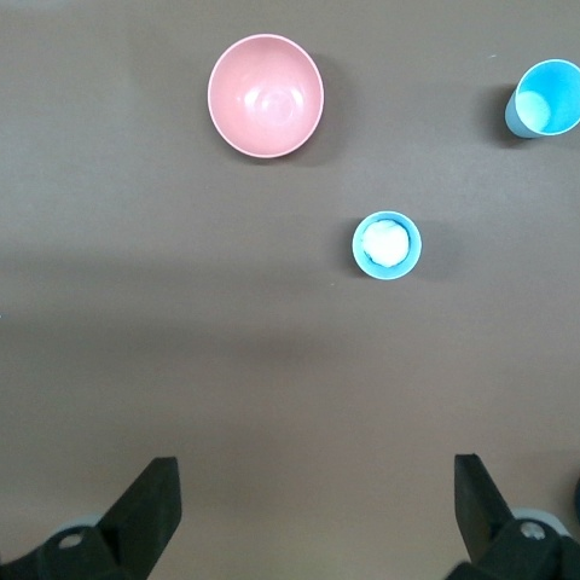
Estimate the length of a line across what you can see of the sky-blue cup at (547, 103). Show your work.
Real size ≈ 8.3 cm
Endpoints: (547, 61), (547, 135)
Size in the image = 135 − 61 = 74 px
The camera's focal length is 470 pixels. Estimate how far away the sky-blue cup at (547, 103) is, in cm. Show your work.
Distance from the camera = focal length × real size ÷ size in the image = 470 × 8.3 ÷ 74 = 52.7 cm
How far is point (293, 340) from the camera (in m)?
0.630
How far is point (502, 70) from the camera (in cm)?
55.8
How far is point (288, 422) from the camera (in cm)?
65.0
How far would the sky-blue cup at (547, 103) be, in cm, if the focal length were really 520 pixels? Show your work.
Distance from the camera = focal length × real size ÷ size in the image = 520 × 8.3 ÷ 74 = 58.3 cm
